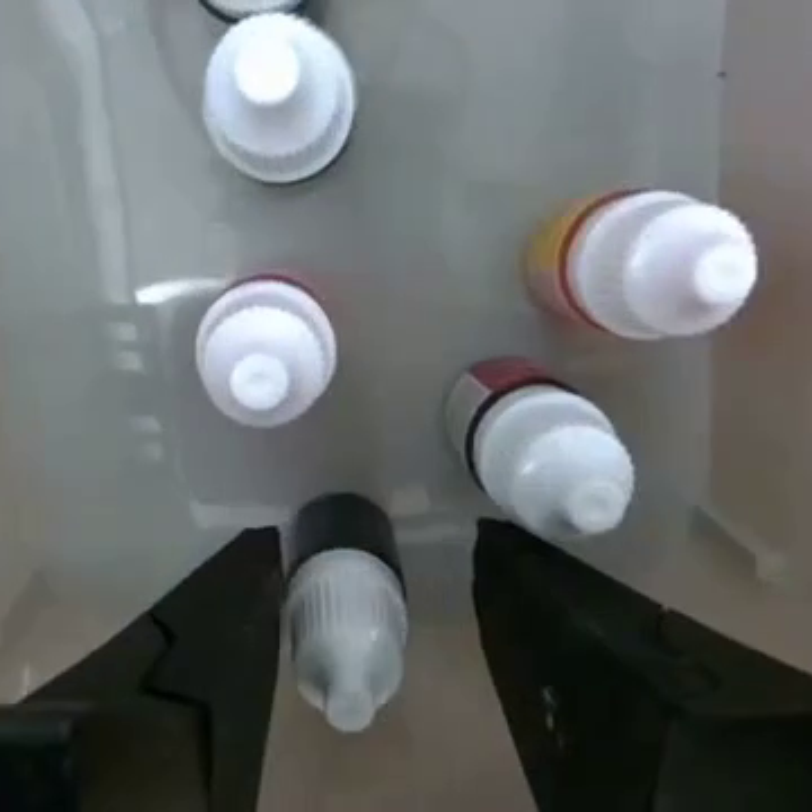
When adding a border on one side to centre the tray at (30, 339), which side gets the border, right or left? left
If you kept only the pixel columns with index below width / 2, would the part of the tray at (30, 339) still be visible? yes
